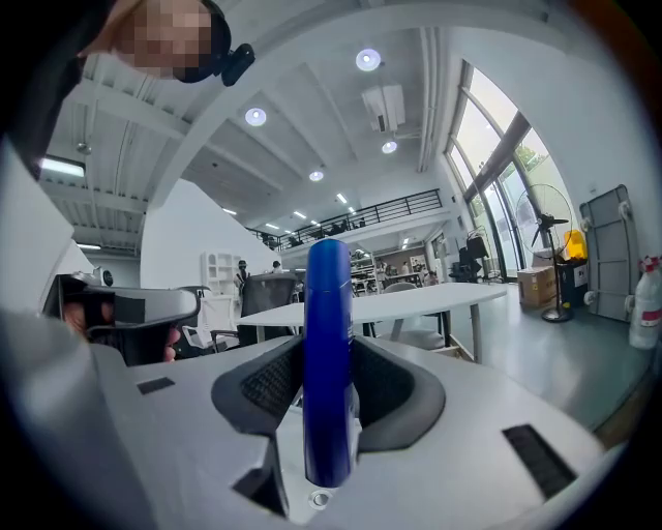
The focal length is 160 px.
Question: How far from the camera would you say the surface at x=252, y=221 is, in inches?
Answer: Around 280.0 in.

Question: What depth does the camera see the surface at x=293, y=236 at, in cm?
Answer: The depth is 735.5 cm.

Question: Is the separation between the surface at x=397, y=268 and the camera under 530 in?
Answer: yes

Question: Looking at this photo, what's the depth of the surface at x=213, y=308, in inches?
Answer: I'd estimate 56.7 in.

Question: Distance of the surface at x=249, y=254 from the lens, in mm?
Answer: Somewhere near 4155 mm.

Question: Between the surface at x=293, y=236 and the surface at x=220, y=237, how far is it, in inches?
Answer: Around 161.7 in, point to point.

